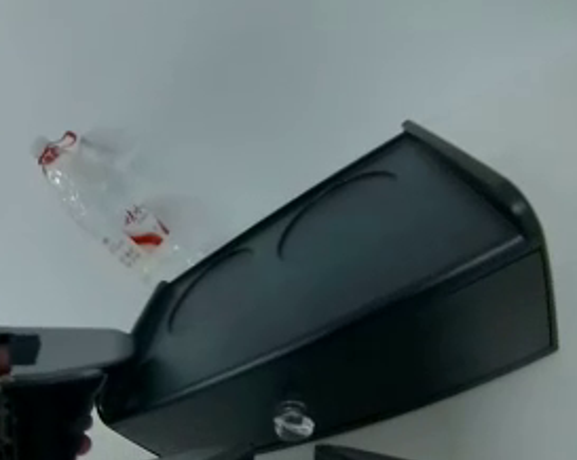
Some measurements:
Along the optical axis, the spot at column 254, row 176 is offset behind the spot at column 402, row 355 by 13.5 inches.
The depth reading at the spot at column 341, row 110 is 15.7 inches.
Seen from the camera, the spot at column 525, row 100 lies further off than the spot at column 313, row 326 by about 7.1 inches.
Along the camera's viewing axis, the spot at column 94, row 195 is 17.0 inches out.
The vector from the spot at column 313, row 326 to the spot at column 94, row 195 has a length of 17.4 inches.
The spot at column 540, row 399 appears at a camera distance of 4.2 inches.
